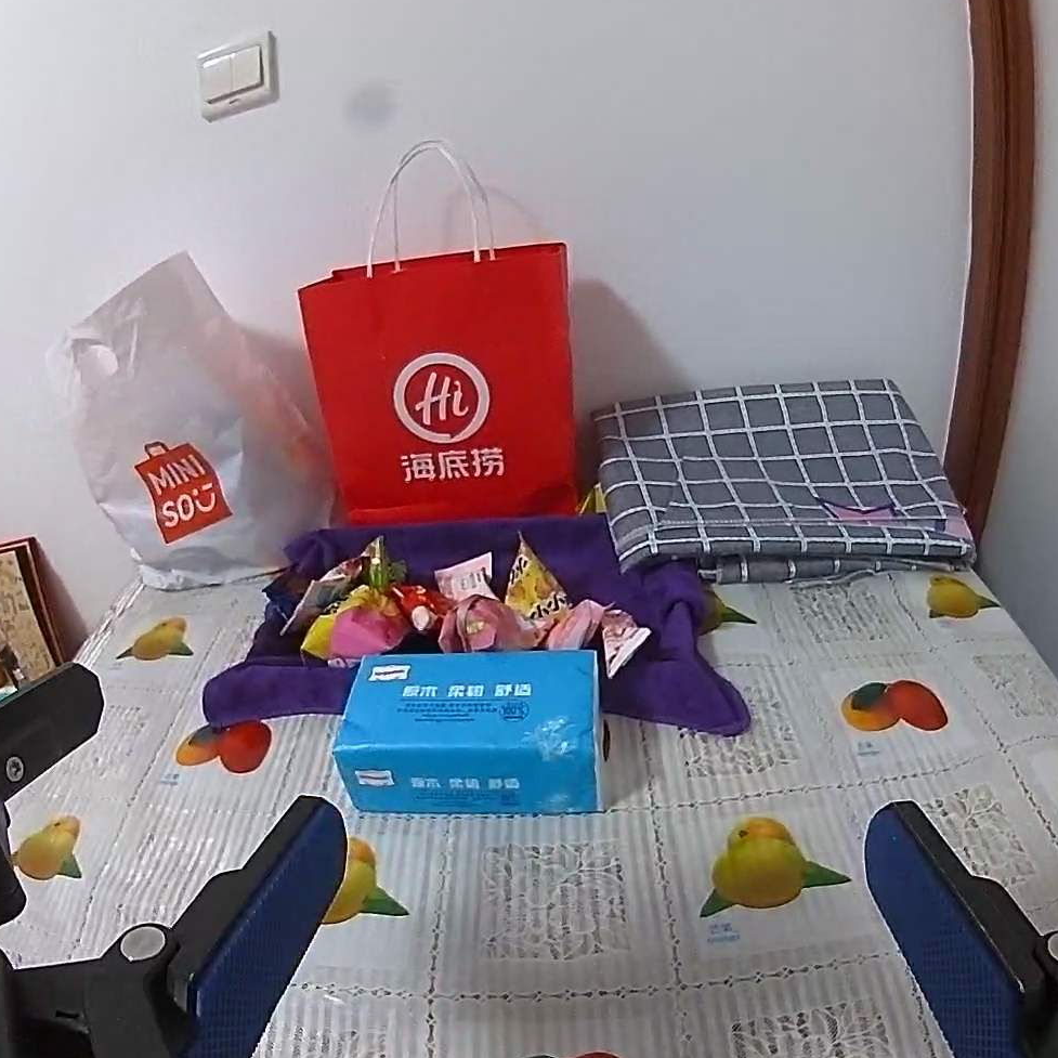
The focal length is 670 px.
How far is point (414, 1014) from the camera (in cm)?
28.4
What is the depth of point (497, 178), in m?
0.546
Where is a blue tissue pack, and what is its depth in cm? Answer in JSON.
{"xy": [440, 734], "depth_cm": 36.4}
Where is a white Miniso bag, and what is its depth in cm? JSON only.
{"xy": [199, 456], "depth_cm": 51.5}
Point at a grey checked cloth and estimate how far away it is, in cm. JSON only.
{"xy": [788, 480], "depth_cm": 61.6}
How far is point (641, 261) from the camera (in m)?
0.609
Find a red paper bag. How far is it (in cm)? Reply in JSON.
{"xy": [440, 363], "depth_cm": 52.6}
